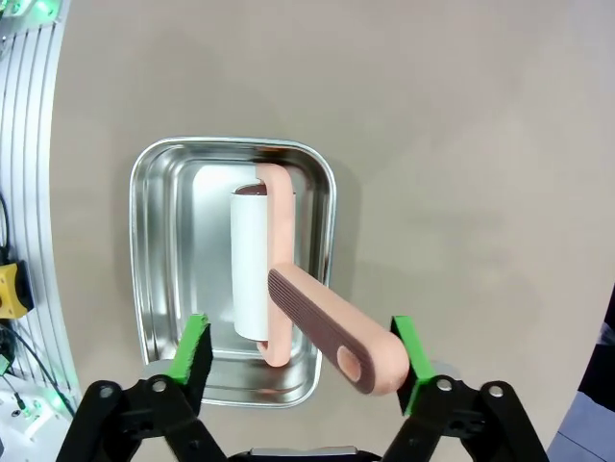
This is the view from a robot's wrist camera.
Checking: how far is the pink handle at (326,336) from my camera right now?
A: 142 mm B: 282 mm
Answer:
A
At what distance from the camera does the lint roller at (251,259) appear?
A: 222 mm B: 101 mm C: 1061 mm D: 485 mm
Answer:
A
Camera distance of pixel (96,369)?
A: 178 mm B: 284 mm
Answer:
B
I'm checking: pixel (210,240) further than 430 mm from the camera?
A: Yes B: No
Answer:
B
Check the photo: how much farther is pixel (388,163) than pixel (512,403)?
A: 271 mm B: 419 mm C: 647 mm D: 175 mm
Answer:
D
